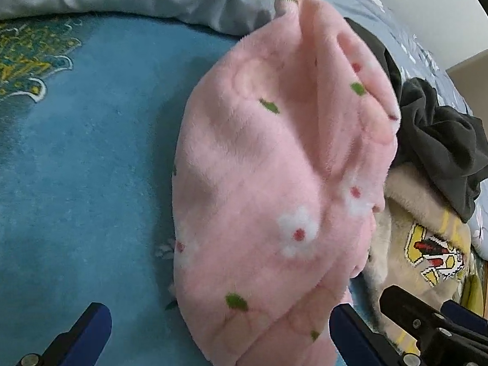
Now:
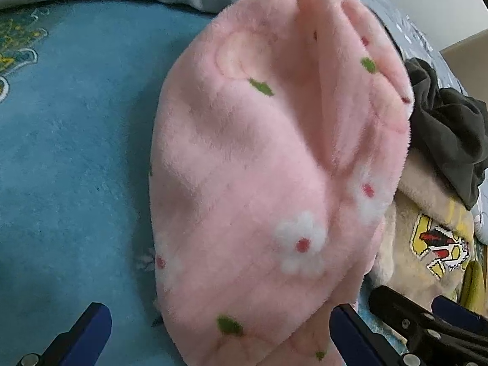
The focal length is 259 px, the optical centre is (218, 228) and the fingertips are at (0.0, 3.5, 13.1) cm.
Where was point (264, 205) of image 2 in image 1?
[268, 201]
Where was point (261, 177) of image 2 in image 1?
[266, 178]
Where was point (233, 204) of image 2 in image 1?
[243, 199]
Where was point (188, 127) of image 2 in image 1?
[209, 136]
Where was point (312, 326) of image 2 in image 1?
[307, 307]
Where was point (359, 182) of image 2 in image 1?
[347, 185]
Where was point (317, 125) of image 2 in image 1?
[314, 138]
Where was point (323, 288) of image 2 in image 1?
[316, 271]
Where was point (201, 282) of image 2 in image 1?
[214, 262]
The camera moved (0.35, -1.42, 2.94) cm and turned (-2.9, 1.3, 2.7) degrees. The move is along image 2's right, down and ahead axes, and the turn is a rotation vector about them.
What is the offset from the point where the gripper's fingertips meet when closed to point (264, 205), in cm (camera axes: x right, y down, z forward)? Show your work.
Match in image 1: (268, 201)
Lens distortion: small
With the camera's turn undone = (268, 201) rotated by (2.9, -1.3, -2.7) degrees = (261, 186)
Disparity in y = 186 - 205 = -19 px
Pixels from centre = 186 - 228 = -42 px
Depth = (focal length · move down - pixels from centre · move ahead) / disparity = (259 · (-1.42) - (-42) · 2.94) / (-19) = (-367.78 - (-123.48)) / (-19) = -244.3 / (-19) = 12.9 cm
Right of the camera = (x - centre x) · depth / focal length = (264 - 218) · 12.9 / 259 = 2.3 cm
Down from the camera = (y - centre y) · depth / focal length = (205 - 228) · 12.9 / 259 = -1.1 cm
Offset = (right, down, depth) - fingertips = (2.3, -1.1, 12.9) - (0.0, 3.5, 13.1) = (2.3, -4.6, -0.2) cm
If I closed now, would that point be between the fingertips? no
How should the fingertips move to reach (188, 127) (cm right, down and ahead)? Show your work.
Match in image 1: (209, 136)
Lens distortion: small
With the camera's turn undone = (209, 136) rotated by (2.9, -1.3, -2.7) degrees = (198, 122)
Disparity in x = 198 - 188 = 10 px
Pixels from centre = 198 - 218 = -20 px
Depth = (focal length · move right - pixels from centre · move ahead) / disparity = (259 · 0.35 - (-20) · 2.94) / 10 = (90.65 - (-58.8)) / 10 = 149.45 / 10 = 14.9 cm
Right of the camera ≈ -1.8 cm
Down from the camera ≈ -6.1 cm
Offset = (right, down, depth) - fingertips = (-1.8, -6.1, 14.9) - (0.0, 3.5, 13.1) = (-1.8, -9.6, 1.8) cm
If I closed now, would that point be between the fingertips? no
